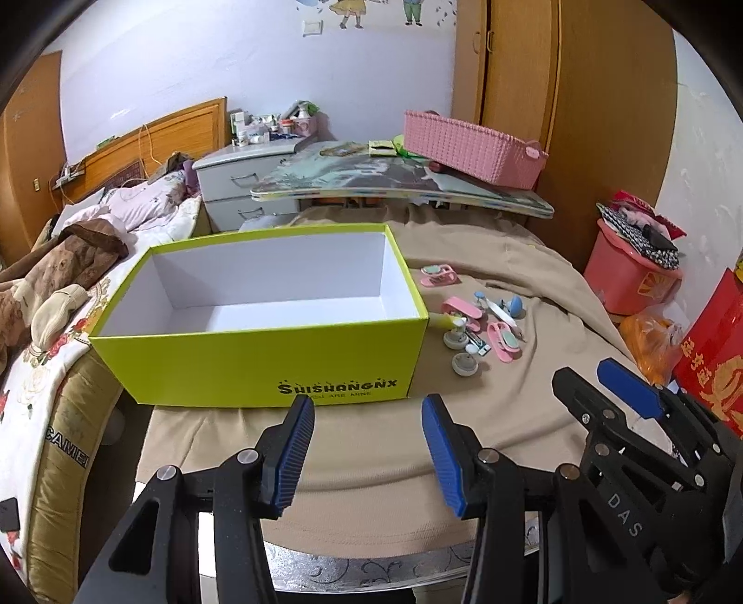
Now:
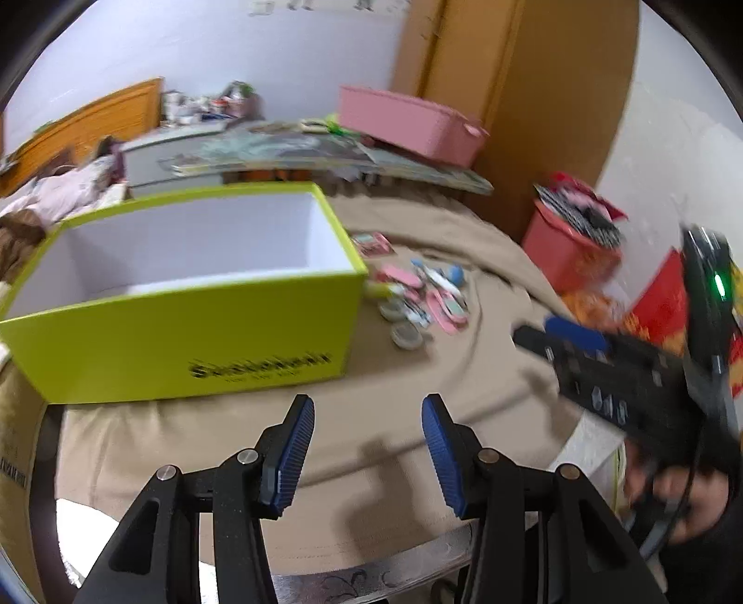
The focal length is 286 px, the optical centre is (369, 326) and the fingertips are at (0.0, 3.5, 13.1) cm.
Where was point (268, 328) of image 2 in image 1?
[348, 358]
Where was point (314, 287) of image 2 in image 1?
[384, 329]
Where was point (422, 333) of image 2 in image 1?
[479, 362]
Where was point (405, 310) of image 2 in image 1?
[466, 340]
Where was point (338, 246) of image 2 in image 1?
[406, 289]
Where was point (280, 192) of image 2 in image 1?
[354, 232]
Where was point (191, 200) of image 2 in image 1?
[272, 237]
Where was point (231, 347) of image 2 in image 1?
[313, 371]
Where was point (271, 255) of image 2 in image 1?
[346, 286]
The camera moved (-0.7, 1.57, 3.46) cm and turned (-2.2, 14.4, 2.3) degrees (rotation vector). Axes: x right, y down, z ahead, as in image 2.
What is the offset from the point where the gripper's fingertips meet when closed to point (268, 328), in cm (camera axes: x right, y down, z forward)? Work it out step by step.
Match in image 1: (348, 358)
Lens distortion: small
Corrected for the turn = (348, 358) rotated by (2.2, -14.4, -2.3) degrees = (274, 351)
Shift in y = 351 − 328 = 23 px
Pixels from centre = 351 − 326 = 25 px
Depth = (focal length × move down − pixels from centre × move ahead) / shift = (286 × 1.57 − 25 × 3.46) / 23 = (449.02 − 86.5) / 23 = 362.52 / 23 = 15.8 cm
Right of the camera ≈ -5.8 cm
Down from the camera ≈ 0.1 cm
From the fingertips = (right, down, depth) − fingertips = (-5.8, 0.1, 15.8) − (0.0, 3.5, 13.1) = (-5.8, -3.4, 2.7) cm
Would the fingertips close on that exact spot? no
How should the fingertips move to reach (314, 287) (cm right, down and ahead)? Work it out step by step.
Match in image 1: (384, 329)
Lens distortion: small
Corrected for the turn = (384, 329) rotated by (2.2, -14.4, -2.3) degrees = (311, 319)
Shift in y = 319 − 287 = 32 px
Pixels from centre = 319 − 326 = -7 px
Depth = (focal length × move down − pixels from centre × move ahead) / shift = (286 × 1.57 − (-7) × 3.46) / 32 = (449.02 − (-24.22)) / 32 = 473.24 / 32 = 14.8 cm
Right of the camera = (x − centre x) × depth / focal length = (314 − 369) × 14.8 / 286 = -2.8 cm
Down from the camera = (y − centre y) × depth / focal length = (287 − 326) × 14.8 / 286 = -2.0 cm
From the fingertips = (right, down, depth) − fingertips = (-2.8, -2.0, 14.8) − (0.0, 3.5, 13.1) = (-2.8, -5.5, 1.7) cm
Would the fingertips close on that exact spot? no
